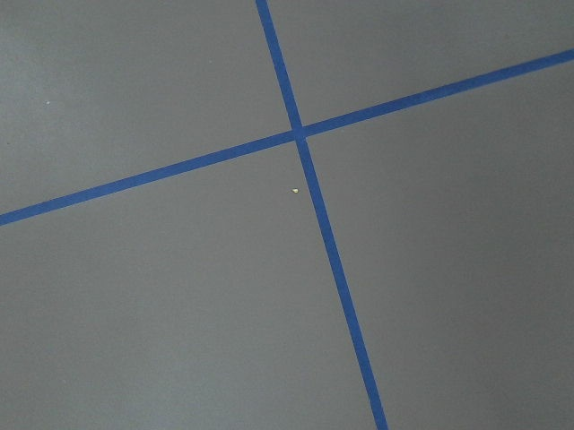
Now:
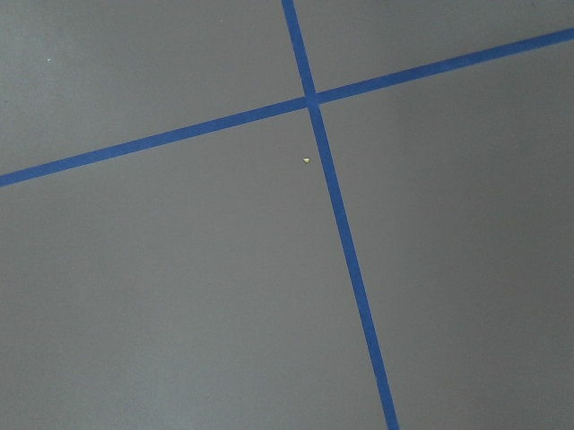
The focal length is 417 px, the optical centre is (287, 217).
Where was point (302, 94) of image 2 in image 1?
[289, 128]
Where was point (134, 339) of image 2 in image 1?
[135, 368]
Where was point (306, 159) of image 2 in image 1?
[295, 190]
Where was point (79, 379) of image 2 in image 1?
[82, 407]
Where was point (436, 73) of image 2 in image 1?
[416, 104]
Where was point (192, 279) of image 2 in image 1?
[189, 307]
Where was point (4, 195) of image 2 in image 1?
[8, 232]
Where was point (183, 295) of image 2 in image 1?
[180, 323]
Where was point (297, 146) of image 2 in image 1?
[286, 177]
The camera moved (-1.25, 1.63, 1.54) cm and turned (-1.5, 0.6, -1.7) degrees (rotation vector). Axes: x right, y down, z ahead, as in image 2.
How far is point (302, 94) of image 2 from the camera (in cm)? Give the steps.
In image 1: (289, 128)
Lens distortion: small
With the camera's turn undone = (289, 128) rotated by (1.5, -0.6, 1.7) degrees = (287, 117)
Parallax in y = 117 - 94 = 23 px
Pixels from centre = 117 - 217 = -100 px
Depth = (focal length * move down - pixels from centre * move ahead) / parallax = (417 * 1.63 - (-100) * 1.54) / 23 = (679.71 - (-154)) / 23 = 833.71 / 23 = 36.2 cm
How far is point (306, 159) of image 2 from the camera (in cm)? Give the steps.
In image 1: (295, 190)
Lens distortion: small
With the camera's turn undone = (295, 190) rotated by (1.5, -0.6, 1.7) degrees = (292, 179)
Parallax in y = 179 - 159 = 20 px
Pixels from centre = 179 - 217 = -38 px
Depth = (focal length * move down - pixels from centre * move ahead) / parallax = (417 * 1.63 - (-38) * 1.54) / 20 = (679.71 - (-58.52)) / 20 = 738.23 / 20 = 36.9 cm
